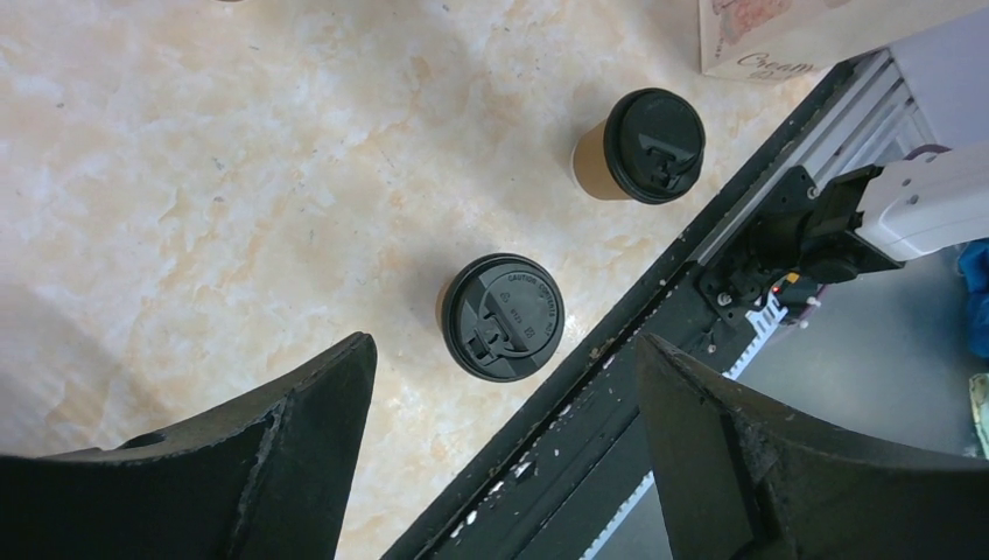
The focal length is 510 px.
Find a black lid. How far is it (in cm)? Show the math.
Position in the image: (503, 300)
Opposite edges: (502, 254), (502, 380)
Size in pixels = 380 - 254 = 126 px
Real size ≈ 8.5 cm
Distance = focal length × real size / size in pixels = 510 × 8.5 / 126 = 34.4 cm
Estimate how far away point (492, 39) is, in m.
0.440
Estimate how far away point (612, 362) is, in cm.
48.8
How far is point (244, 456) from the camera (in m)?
0.075
